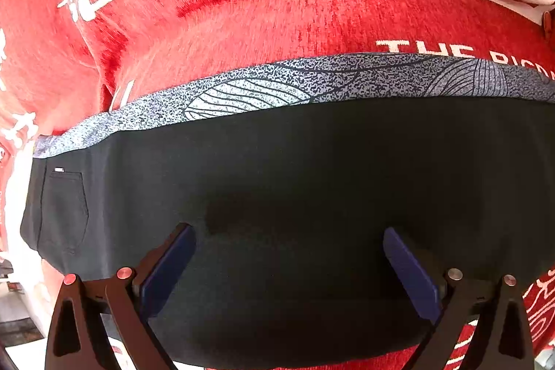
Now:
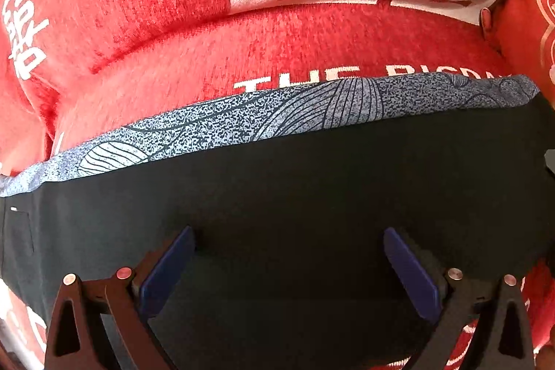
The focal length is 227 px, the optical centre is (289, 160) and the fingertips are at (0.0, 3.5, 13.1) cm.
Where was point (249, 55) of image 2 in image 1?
[380, 17]
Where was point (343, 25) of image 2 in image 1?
[450, 8]
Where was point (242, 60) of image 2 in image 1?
[375, 21]
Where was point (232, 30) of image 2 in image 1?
out of view
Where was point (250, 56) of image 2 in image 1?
[381, 18]
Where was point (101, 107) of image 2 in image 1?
[195, 51]
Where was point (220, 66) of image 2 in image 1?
[354, 22]
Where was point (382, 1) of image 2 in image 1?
out of view
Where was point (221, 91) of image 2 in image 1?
[365, 45]
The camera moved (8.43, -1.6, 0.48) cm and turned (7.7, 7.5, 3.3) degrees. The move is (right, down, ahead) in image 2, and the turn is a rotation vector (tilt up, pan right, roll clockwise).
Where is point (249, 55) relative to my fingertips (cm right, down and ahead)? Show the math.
Match in image 1: (380, 17)
Lens distortion: too large to triangulate
Depth ≈ 17.5 cm
Right of the camera ≈ -3.3 cm
Down from the camera ≈ -8.9 cm
From the fingertips = (right, down, depth) − fingertips = (-3.3, -8.9, 17.5) − (0.0, 3.5, 13.1) = (-3.3, -12.4, 4.4) cm
Between the fingers? no
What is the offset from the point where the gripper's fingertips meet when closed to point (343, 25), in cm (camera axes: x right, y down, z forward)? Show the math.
Match in image 1: (450, 8)
Lens distortion: too large to triangulate
Depth ≈ 18.4 cm
Right of the camera ≈ 5.2 cm
Down from the camera ≈ -12.8 cm
From the fingertips = (right, down, depth) − fingertips = (5.2, -12.8, 18.4) − (0.0, 3.5, 13.1) = (5.2, -16.3, 5.3) cm
Between the fingers? no
